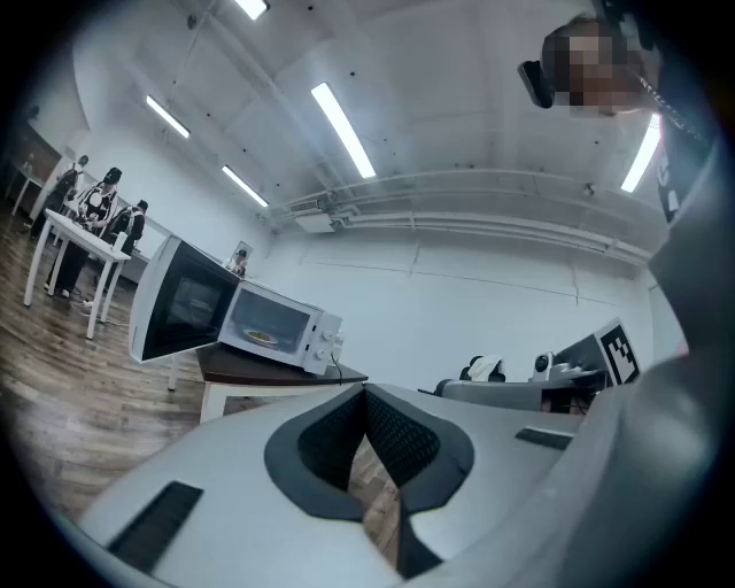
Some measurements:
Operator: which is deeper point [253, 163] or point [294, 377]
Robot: Point [253, 163].
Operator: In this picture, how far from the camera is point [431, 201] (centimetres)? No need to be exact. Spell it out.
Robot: Two hundred seventy-four centimetres.
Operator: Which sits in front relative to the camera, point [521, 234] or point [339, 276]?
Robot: Point [521, 234].
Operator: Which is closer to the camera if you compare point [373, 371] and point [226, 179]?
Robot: Point [373, 371].
